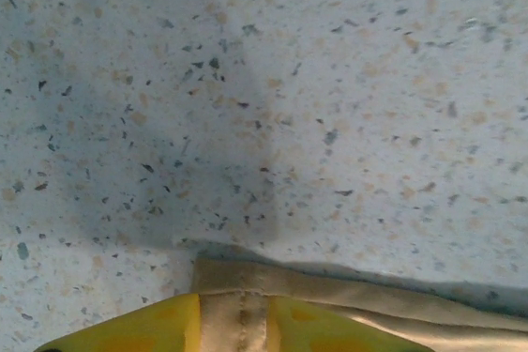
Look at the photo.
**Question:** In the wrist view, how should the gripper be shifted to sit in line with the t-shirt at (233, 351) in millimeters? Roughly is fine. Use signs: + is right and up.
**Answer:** [0, -24]

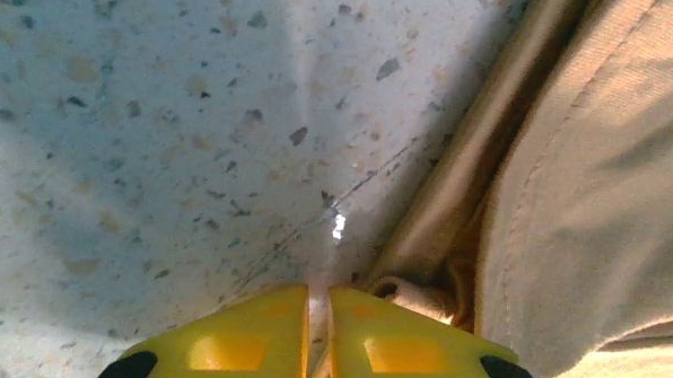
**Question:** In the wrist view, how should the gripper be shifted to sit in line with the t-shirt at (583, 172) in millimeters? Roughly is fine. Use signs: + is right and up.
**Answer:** [55, 27]

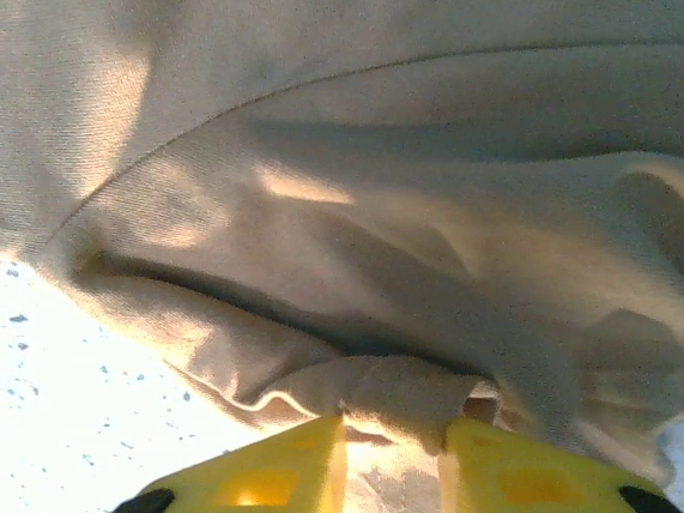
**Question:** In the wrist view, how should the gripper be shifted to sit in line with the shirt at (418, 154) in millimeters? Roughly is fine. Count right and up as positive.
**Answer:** [4, 53]

